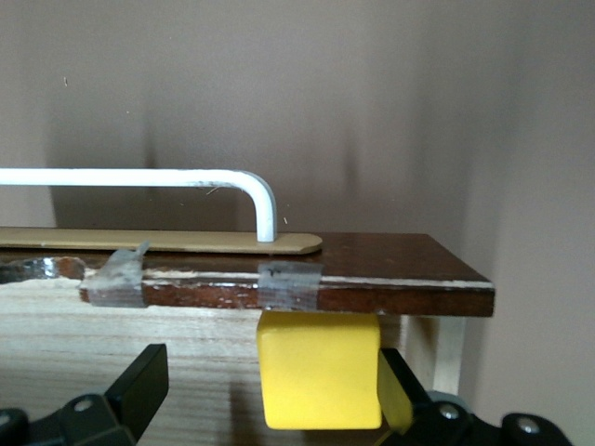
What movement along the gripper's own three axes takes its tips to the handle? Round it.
1 cm left / 8 cm up / 0 cm back
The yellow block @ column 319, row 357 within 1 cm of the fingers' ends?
no
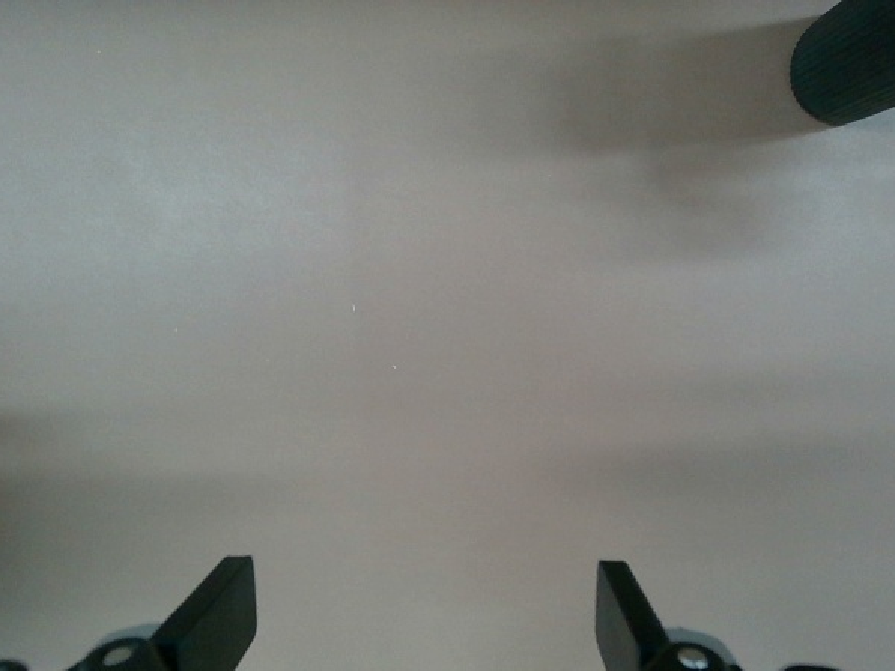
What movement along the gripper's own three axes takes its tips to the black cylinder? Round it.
28 cm right / 24 cm up / 25 cm forward
